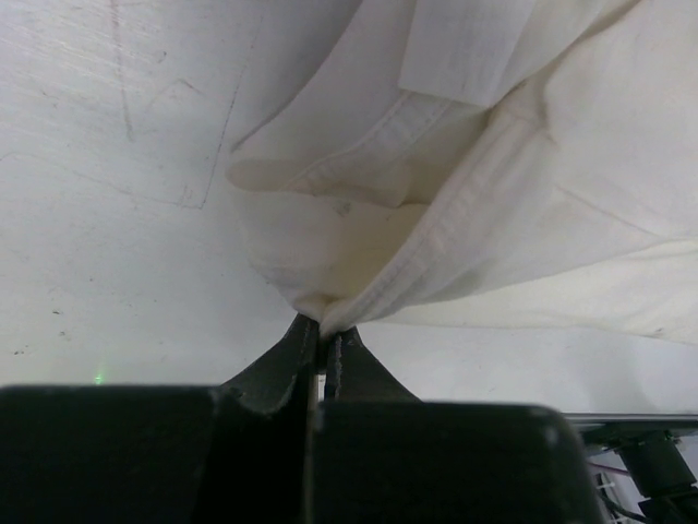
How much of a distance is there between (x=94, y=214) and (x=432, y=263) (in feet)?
0.347

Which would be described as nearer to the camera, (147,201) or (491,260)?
(147,201)

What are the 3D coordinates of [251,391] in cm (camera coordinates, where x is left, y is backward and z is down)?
(1.7, -7.6, 2.2)

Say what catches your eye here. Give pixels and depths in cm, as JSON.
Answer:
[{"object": "cloth", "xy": [491, 197], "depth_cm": 13.4}]

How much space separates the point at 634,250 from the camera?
0.571 feet

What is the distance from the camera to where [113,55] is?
0.303 feet

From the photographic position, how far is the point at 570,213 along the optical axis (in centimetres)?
15.3

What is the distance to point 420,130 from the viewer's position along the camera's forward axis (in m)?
0.118

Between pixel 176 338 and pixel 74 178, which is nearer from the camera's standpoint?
pixel 74 178

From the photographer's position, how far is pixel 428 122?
11.6cm

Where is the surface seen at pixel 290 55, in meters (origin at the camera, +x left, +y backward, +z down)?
(0.013, -0.099, -0.049)

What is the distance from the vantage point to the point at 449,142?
0.407 ft

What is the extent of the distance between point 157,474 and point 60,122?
10.4cm

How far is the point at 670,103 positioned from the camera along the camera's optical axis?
124mm

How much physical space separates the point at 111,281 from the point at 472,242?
0.414ft

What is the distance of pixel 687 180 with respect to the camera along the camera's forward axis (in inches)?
5.84

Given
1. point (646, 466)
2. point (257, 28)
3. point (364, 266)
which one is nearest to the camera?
point (257, 28)

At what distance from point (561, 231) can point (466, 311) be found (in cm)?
6.3
